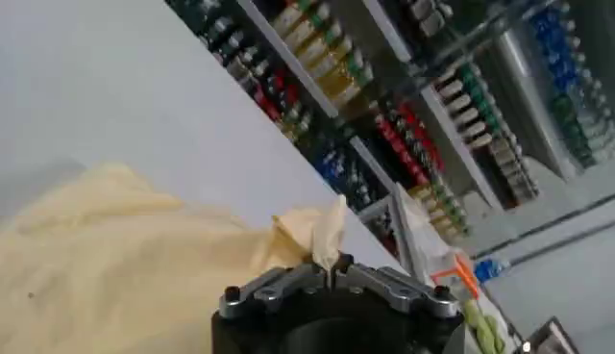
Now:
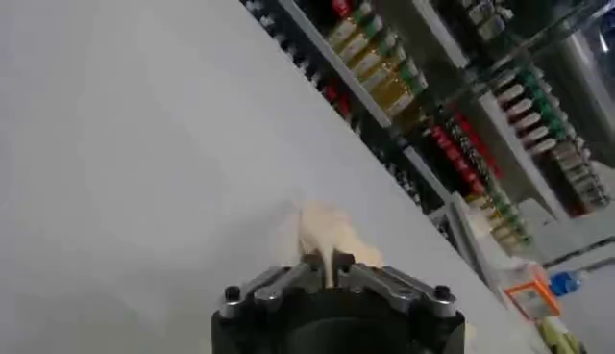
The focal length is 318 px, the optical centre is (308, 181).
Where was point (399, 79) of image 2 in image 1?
[345, 70]
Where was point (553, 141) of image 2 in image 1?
[490, 137]
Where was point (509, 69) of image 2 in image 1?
[450, 64]
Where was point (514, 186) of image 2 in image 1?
[456, 179]
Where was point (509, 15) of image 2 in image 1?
[449, 12]
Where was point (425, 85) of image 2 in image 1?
[371, 77]
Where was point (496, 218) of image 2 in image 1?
[438, 210]
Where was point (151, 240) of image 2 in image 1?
out of view
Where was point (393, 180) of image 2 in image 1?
[308, 166]
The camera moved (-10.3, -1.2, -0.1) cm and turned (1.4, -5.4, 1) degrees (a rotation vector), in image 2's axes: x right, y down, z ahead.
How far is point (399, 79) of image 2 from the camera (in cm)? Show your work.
Match in image 1: (345, 70)
Lens distortion: small
Without the rotation = (345, 70) rotated by (-1.4, 5.4, -1) degrees = (373, 76)
Disparity in x = 373 − 399 = -26 px
Pixels from centre = 373 − 308 = 65 px
Depth = (focal length × move right − pixels from centre × move ahead) / disparity = (318 × (-10.3) − 65 × (-0.1)) / (-26) = (-3275.4 − (-6.5)) / (-26) = -3268.9 / (-26) = 125.7 cm
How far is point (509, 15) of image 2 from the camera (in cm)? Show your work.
Match in image 1: (449, 12)
Lens distortion: small
Without the rotation = (449, 12) rotated by (-1.4, 5.4, -1) degrees = (481, 11)
Disparity in x = 481 − 509 = -28 px
Pixels from centre = 481 − 308 = 173 px
Depth = (focal length × move right − pixels from centre × move ahead) / disparity = (318 × (-10.3) − 173 × (-0.1)) / (-28) = (-3275.4 − (-17.3)) / (-28) = -3258.1 / (-28) = 116.4 cm
